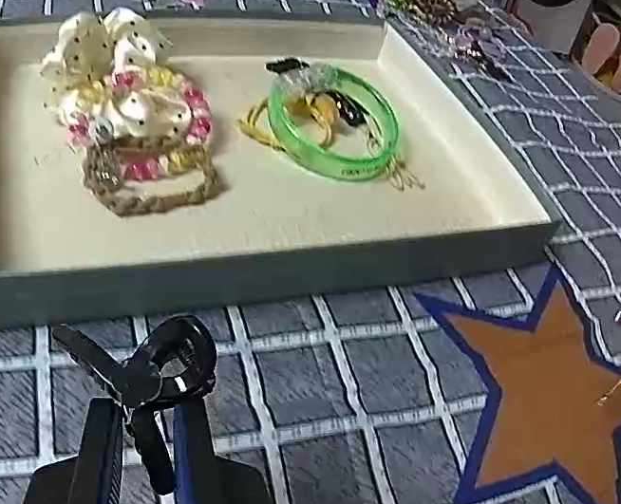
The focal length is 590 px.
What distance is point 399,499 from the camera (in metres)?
0.203

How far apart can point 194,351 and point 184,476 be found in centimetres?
3.3

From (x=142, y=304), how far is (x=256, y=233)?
0.073m

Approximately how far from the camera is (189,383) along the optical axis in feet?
0.375

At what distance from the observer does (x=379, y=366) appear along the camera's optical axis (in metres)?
0.242

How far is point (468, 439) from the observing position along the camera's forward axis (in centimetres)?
23.0

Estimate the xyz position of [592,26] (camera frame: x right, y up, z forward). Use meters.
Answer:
(1.187, 0.872, 2.040)

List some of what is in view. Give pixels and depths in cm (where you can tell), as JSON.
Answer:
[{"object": "shallow tray", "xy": [238, 272], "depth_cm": 22.2}, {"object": "green bangle", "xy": [333, 130]}, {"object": "black hair clip", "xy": [143, 367], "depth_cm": 11.7}, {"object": "brown braided bracelet", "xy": [153, 187]}, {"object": "white spotted scrunchie", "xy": [105, 64], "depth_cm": 29.3}]

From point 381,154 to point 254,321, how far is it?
133 millimetres

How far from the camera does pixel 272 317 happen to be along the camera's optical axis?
0.245 m

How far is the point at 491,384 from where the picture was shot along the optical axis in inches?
9.96

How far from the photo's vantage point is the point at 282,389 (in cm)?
22.2

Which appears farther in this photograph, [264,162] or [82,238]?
[264,162]

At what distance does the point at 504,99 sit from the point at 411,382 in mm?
290

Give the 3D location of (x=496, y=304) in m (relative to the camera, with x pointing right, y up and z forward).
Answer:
(0.096, -0.025, 0.288)

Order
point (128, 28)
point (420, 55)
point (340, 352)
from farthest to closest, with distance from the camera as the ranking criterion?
point (420, 55)
point (128, 28)
point (340, 352)

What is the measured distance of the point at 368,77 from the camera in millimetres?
412

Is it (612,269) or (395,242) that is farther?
(612,269)
